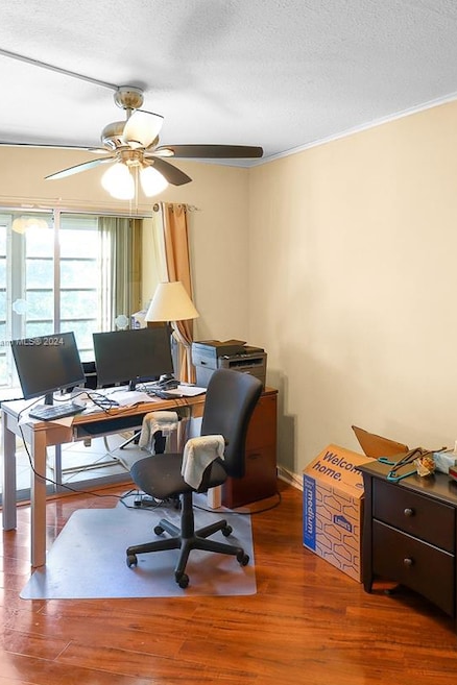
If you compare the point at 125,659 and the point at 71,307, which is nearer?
the point at 125,659

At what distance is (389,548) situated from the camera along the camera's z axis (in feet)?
8.47

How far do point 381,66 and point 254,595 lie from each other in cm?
266

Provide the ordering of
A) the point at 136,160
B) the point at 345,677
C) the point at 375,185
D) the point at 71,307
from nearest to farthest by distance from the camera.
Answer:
the point at 345,677, the point at 136,160, the point at 375,185, the point at 71,307

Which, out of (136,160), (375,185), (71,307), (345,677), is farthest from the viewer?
(71,307)

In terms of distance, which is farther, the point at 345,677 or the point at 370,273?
the point at 370,273

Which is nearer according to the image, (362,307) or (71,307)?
(362,307)

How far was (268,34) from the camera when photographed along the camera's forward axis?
85.0 inches

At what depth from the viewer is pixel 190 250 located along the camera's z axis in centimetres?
444

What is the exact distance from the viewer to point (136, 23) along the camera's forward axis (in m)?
2.07

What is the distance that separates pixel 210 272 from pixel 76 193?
1209mm

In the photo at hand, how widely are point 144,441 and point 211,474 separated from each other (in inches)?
23.4

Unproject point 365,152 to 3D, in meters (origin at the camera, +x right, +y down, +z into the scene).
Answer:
(0.88, -1.22, 3.35)

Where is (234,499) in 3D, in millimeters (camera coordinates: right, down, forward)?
(46, 1116, 3774)

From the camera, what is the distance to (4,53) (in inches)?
93.7

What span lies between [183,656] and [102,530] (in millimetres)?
1306

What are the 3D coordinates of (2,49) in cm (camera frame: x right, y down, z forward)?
(-97, -126, 235)

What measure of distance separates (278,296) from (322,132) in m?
1.31

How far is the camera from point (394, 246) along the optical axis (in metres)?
3.19

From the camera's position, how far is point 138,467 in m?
3.11

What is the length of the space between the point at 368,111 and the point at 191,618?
9.55ft

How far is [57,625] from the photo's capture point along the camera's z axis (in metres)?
2.53

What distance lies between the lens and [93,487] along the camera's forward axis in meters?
4.14
